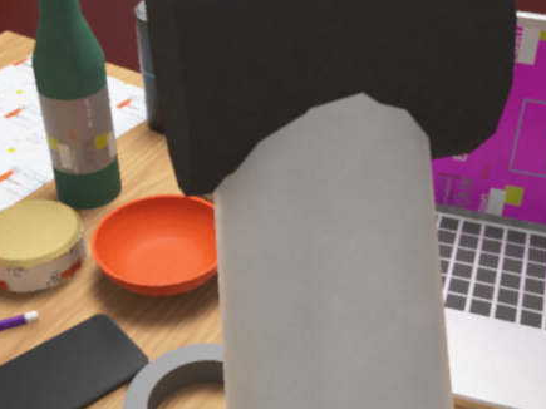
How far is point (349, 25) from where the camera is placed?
22.8 cm

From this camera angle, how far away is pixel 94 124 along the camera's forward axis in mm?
694

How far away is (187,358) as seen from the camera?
57.0 centimetres

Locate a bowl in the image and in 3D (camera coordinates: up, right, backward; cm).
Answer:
(157, 244), at (-3.4, -9.9, -69.8)

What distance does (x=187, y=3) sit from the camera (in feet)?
0.718

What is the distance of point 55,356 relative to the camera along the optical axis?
1.942 feet

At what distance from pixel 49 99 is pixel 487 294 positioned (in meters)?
0.388

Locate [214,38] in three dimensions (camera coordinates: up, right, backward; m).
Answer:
(0.045, -0.016, -0.220)

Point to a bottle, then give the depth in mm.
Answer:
[72,88], 665 mm

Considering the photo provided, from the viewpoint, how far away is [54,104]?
675mm

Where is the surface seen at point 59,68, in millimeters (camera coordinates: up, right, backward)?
(110, -172, -655)

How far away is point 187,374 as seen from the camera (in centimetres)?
57.4

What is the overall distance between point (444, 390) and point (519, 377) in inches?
14.15

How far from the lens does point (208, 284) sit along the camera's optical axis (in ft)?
2.179
